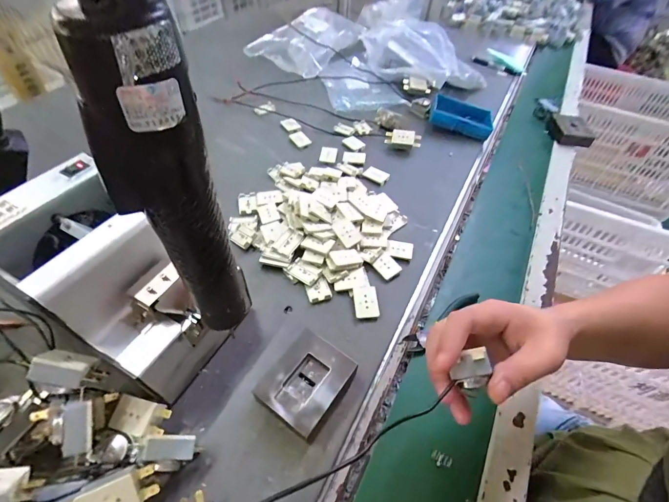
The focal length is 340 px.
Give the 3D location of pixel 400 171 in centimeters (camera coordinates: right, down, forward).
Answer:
(10.7, -12.9, 54.6)

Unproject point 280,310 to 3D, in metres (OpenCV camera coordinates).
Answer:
(-0.062, 0.069, 0.390)

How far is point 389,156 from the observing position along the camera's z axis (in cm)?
56.7

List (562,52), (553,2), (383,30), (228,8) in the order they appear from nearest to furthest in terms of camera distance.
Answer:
(383,30)
(562,52)
(553,2)
(228,8)

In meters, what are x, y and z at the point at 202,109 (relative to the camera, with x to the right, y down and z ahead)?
(-0.240, -0.257, 0.614)

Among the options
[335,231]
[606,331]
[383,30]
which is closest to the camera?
[606,331]

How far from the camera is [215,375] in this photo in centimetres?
34.0

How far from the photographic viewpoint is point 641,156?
3.937 feet

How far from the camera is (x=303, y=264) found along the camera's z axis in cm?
41.9

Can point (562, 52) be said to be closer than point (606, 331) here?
No

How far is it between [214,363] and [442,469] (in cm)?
24.6

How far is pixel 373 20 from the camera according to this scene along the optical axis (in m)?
0.866

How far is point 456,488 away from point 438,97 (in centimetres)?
57.9

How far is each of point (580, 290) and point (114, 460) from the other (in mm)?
1067

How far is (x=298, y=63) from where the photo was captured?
723 mm

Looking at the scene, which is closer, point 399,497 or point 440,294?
point 399,497

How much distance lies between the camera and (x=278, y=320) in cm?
38.4

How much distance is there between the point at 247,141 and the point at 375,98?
0.912 ft

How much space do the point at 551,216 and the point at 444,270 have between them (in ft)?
0.730

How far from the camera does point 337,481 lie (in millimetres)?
312

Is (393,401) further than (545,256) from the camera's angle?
No

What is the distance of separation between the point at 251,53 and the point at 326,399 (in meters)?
0.698

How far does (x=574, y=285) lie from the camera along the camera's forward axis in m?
0.920
